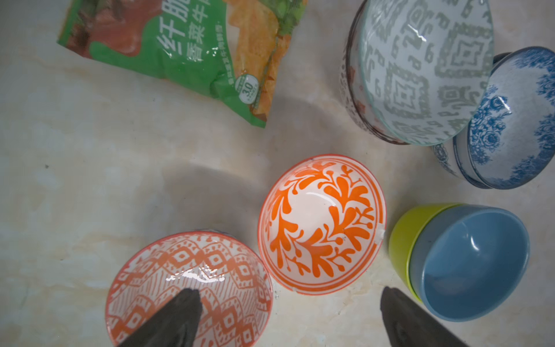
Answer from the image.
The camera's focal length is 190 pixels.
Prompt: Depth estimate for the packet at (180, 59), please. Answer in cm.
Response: 13.7

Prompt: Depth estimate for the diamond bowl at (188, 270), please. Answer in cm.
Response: 18.9

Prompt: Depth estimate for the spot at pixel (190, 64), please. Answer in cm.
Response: 13.9

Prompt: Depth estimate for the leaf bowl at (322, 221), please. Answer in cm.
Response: 20.4

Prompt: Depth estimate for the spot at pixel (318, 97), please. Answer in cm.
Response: 19.6

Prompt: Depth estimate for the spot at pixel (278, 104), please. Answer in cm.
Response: 18.8

